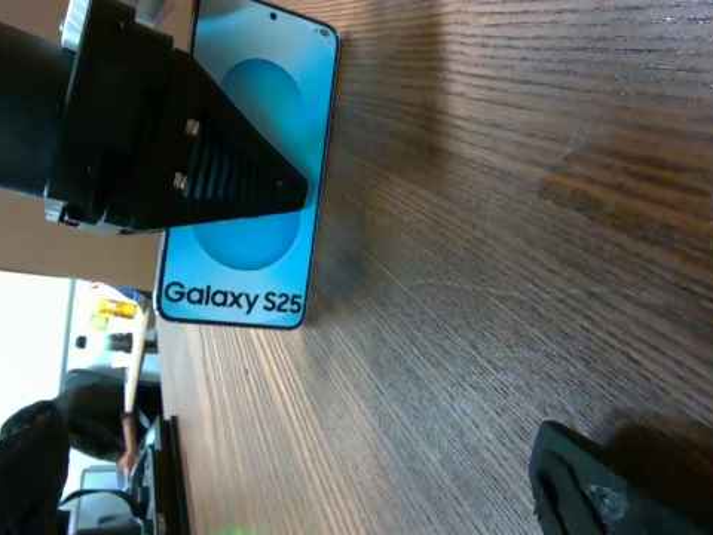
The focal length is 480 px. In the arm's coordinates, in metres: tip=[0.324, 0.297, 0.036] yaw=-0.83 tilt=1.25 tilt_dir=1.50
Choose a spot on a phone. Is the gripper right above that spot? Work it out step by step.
Phone: pixel (235, 268)
Where the gripper would land: (496, 441)
Offset right in the image ≈ -0.106 m
Offset up in the image ≈ 0.071 m
Image right, in the arm's axes = (cos(yaw), sin(yaw)) = (cos(-0.83), sin(-0.83)) = (0.675, -0.738)
Image up, in the arm's axes = (-sin(yaw), cos(yaw)) = (0.738, 0.675)
Move = offset right × image right + offset up × image up = -0.106 × (0.675, -0.738) + 0.071 × (0.738, 0.675) = (-0.019, 0.126) m
Target = tip + move = (0.324, 0.297) + (-0.019, 0.126) = (0.305, 0.423) m
Distance to move = √((-0.019)² + 0.126²) = 0.127 m
Lined up (within 0.02 m)? 0.127 ≥ 0.02, so no
